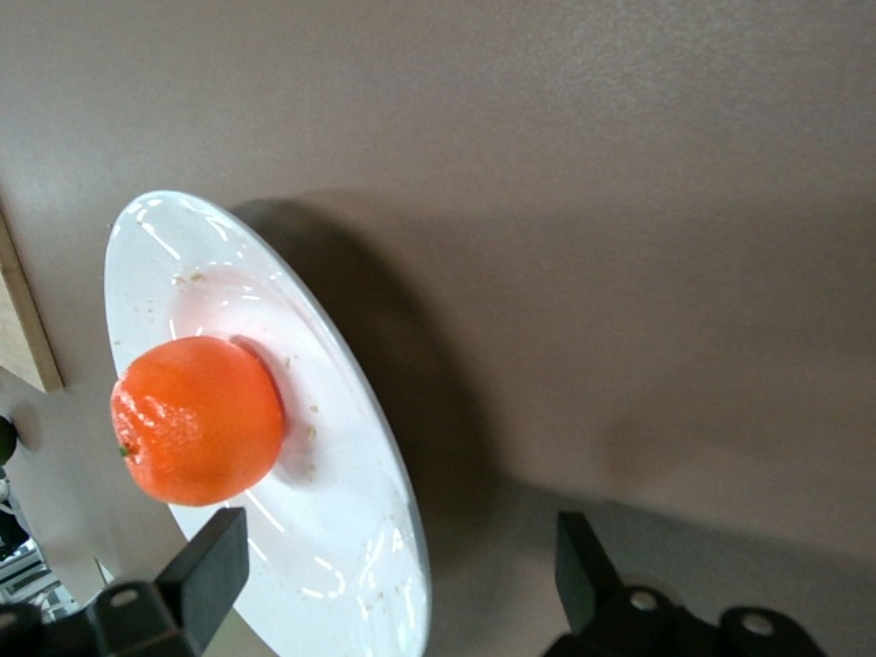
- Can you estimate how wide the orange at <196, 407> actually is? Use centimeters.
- Side to side, the width of the orange at <196, 407> is about 6.4 cm.
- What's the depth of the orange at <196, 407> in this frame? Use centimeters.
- The estimated depth of the orange at <196, 407> from the camera is 20.3 cm.
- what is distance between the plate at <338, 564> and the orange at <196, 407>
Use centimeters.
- The actual distance between the plate at <338, 564> and the orange at <196, 407> is close to 9.5 cm.
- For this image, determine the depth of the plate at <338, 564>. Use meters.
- Looking through the camera, the plate at <338, 564> is about 0.235 m away.
